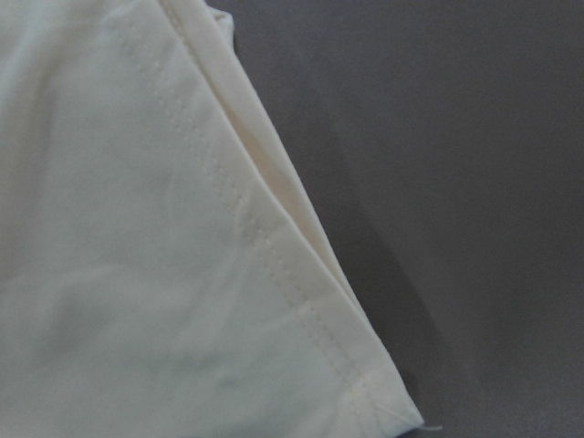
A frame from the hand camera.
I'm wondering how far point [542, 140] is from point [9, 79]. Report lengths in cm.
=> Around 18.7 cm.
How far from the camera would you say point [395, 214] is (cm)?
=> Around 15.2 cm.
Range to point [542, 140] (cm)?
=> Approximately 15.5 cm.
